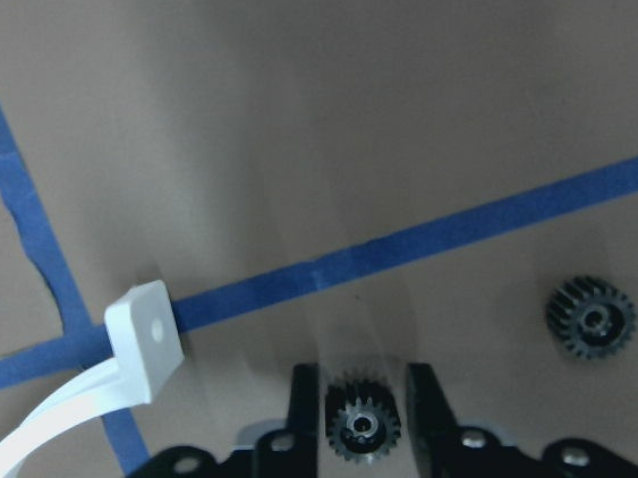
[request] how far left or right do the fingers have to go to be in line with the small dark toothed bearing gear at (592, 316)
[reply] Right by 0.065 metres
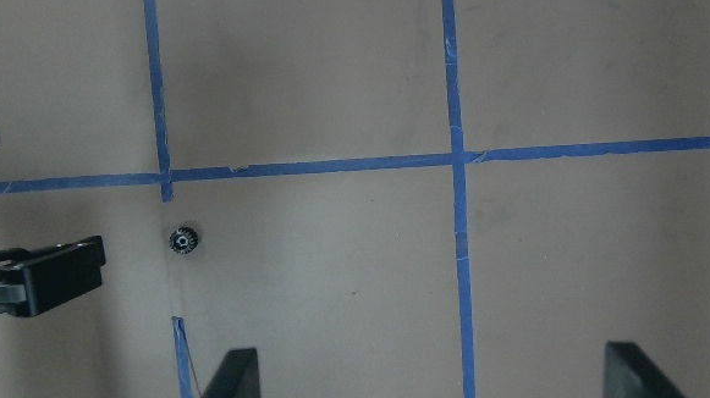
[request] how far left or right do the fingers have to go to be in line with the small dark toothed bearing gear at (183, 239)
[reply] Left by 0.183 metres
